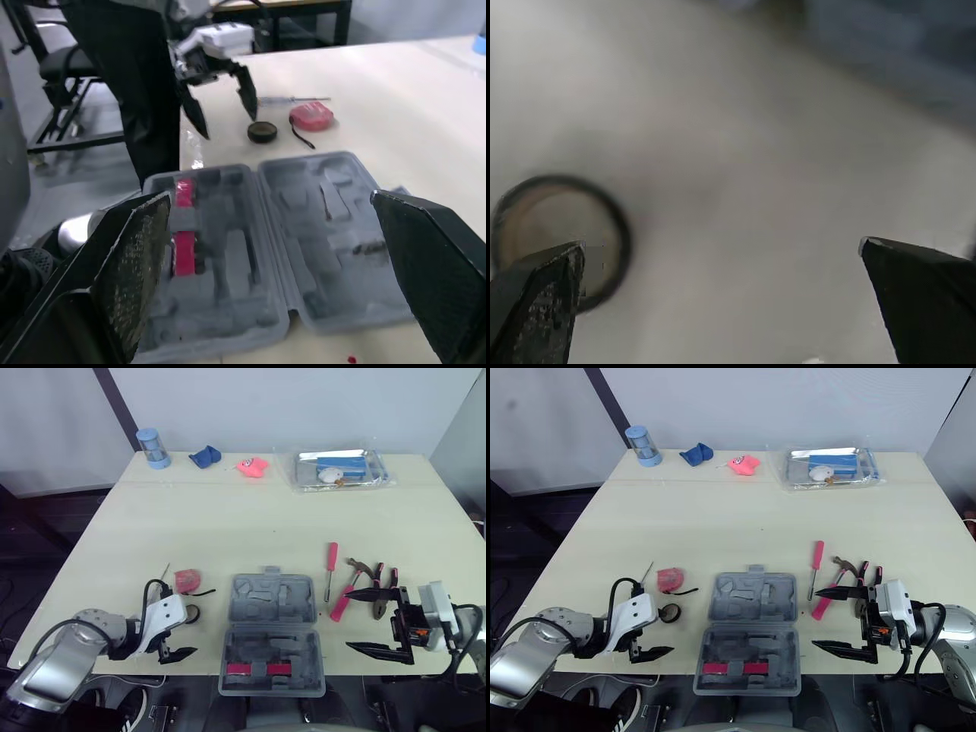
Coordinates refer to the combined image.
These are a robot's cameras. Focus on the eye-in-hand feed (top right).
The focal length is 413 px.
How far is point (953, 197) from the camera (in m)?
0.13
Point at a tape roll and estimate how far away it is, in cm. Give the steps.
Pixel: (617, 241)
Edge pixels: (496, 207), (628, 266)
Apparent size = √((628 − 496)² + (266 − 207)²) = 145 px
Actual size ≈ 4.6 cm
Depth = focal length × actual size / apparent size = 413 × 4.6 / 145 = 13.1 cm
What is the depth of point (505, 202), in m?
0.13
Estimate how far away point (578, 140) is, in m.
0.13
